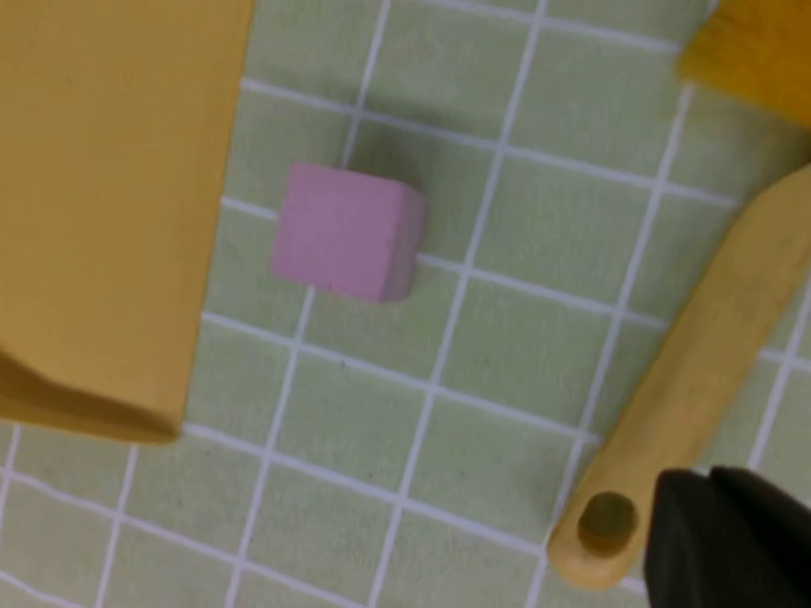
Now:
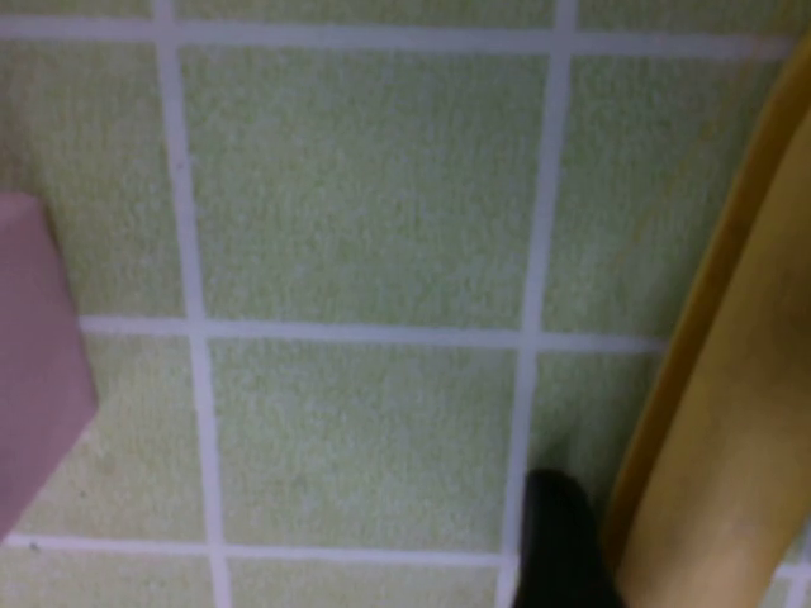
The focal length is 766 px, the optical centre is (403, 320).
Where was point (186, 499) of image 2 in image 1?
[401, 350]
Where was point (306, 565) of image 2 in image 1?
[446, 404]
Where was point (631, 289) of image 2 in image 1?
[641, 287]
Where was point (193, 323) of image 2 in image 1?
[438, 258]
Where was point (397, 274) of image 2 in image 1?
[536, 256]
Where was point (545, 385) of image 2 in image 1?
[591, 328]
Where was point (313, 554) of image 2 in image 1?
[452, 398]
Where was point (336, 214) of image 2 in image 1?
[517, 223]
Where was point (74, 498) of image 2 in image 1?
[348, 335]
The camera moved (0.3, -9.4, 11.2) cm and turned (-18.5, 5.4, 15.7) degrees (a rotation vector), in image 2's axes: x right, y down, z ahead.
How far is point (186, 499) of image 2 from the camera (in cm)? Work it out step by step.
Same point in image 1: (401, 350)
Lens distortion: small
Without the rotation = (401, 350) rotated by (18.5, -5.4, -15.7) degrees = (301, 109)
Disparity in y = 109 - 499 = -390 px
Pixels from centre = 109 - 320 = -211 px
Depth = (focal length * move down - pixels from centre * move ahead) / disparity = (766 * (-9.4) - (-211) * 11.2) / (-390) = (-7200.4 - (-2363.2)) / (-390) = -4837.2 / (-390) = 12.4 cm
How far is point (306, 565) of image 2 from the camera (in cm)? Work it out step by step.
Same point in image 1: (446, 404)
Lens distortion: small
Without the rotation = (446, 404) rotated by (18.5, -5.4, -15.7) degrees = (361, 152)
Disparity in y = 152 - 565 = -413 px
Pixels from centre = 152 - 320 = -168 px
Depth = (focal length * move down - pixels from centre * move ahead) / disparity = (766 * (-9.4) - (-168) * 11.2) / (-413) = (-7200.4 - (-1881.6)) / (-413) = -5318.8 / (-413) = 12.9 cm
